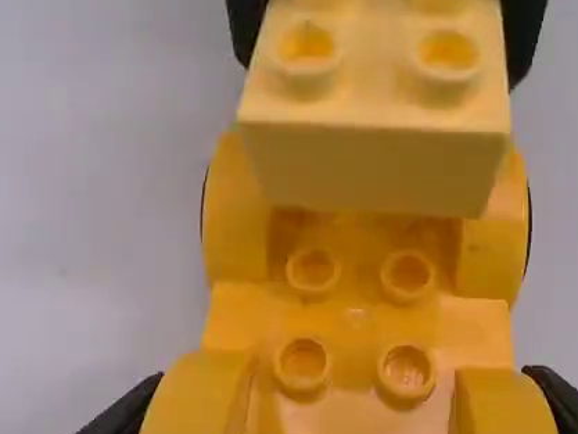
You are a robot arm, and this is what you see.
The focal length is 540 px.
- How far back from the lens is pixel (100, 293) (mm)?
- 122 mm
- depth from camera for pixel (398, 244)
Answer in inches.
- 3.8 in
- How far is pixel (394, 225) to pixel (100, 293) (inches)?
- 2.6 in
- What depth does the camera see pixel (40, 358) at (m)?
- 0.115 m
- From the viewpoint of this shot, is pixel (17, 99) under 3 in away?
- no
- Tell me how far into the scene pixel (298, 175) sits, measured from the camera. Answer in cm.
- 7.4 cm
